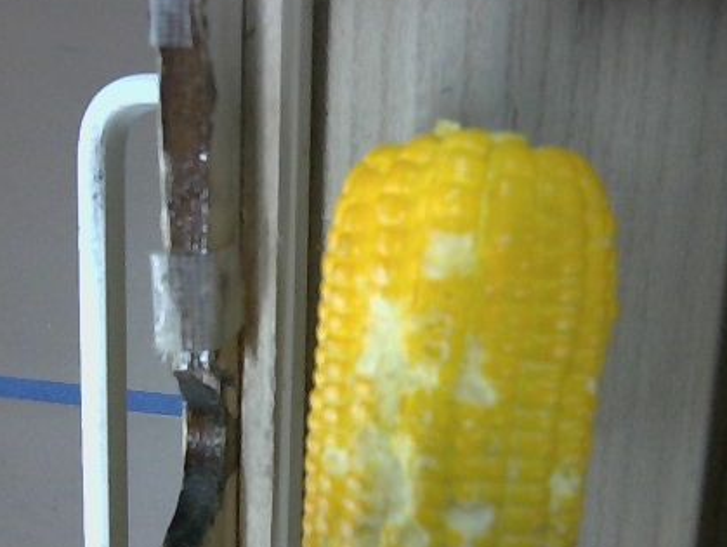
> Distance of the spot at pixel 550,186 relative to the spot at pixel 620,502? Use meters.
0.136
> Which object has the greater depth, the spot at pixel 550,186 or the spot at pixel 13,396?
spot at pixel 13,396
> i need the depth for the spot at pixel 620,502
Use meters.
0.228
> Which sits closer to the camera, the spot at pixel 219,204 or the spot at pixel 594,542, in this frame?
spot at pixel 219,204
> what depth is the spot at pixel 360,113 at
Use meters.
0.222
> Range to the spot at pixel 75,410? Use meters.
0.368
